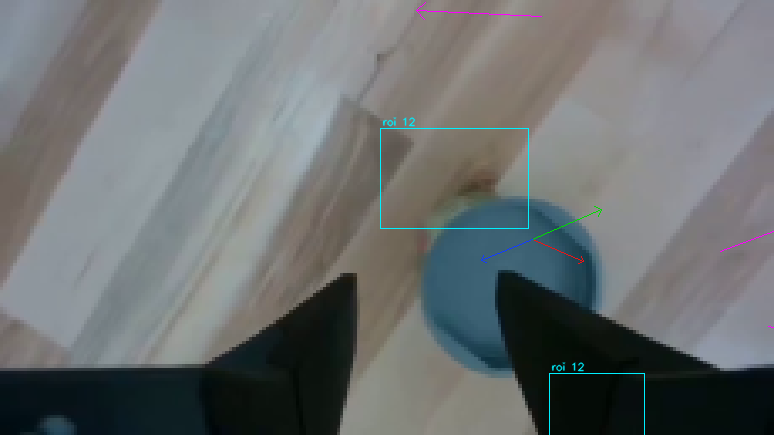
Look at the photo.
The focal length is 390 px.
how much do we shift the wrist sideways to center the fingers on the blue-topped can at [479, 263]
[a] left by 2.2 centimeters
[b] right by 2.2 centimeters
[b]
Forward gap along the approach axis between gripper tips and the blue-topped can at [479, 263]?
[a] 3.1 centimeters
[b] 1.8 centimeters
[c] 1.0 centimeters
[a]
